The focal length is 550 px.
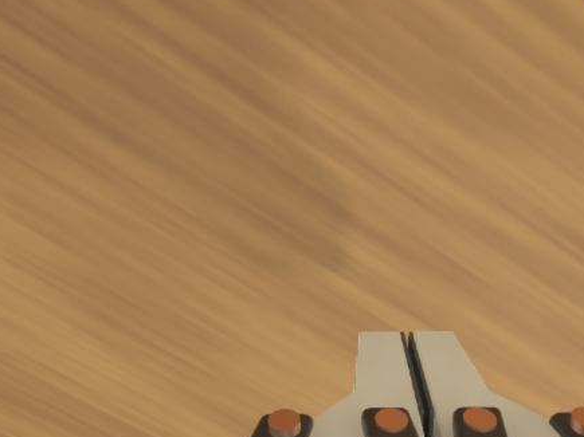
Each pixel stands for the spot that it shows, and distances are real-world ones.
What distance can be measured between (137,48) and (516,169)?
0.08 m

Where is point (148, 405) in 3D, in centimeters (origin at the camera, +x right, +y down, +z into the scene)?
(-3.5, 4.6, 13.7)

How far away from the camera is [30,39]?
10.6cm

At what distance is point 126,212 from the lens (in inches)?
4.63

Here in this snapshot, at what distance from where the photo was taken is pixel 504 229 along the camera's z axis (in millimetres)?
114

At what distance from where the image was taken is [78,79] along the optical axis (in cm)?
10.8

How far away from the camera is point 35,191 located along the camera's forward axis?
117 mm

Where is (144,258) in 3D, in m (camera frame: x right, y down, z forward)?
(-0.032, 0.009, 0.122)

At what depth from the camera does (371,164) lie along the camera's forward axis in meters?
0.11

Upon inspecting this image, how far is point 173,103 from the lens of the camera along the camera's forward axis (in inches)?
4.26

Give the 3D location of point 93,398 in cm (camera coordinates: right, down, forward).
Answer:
(-4.9, 4.4, 13.7)

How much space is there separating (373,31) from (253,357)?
0.251 feet

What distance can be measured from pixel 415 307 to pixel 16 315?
0.297 feet

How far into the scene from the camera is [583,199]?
110mm

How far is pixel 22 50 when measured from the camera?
10.6cm
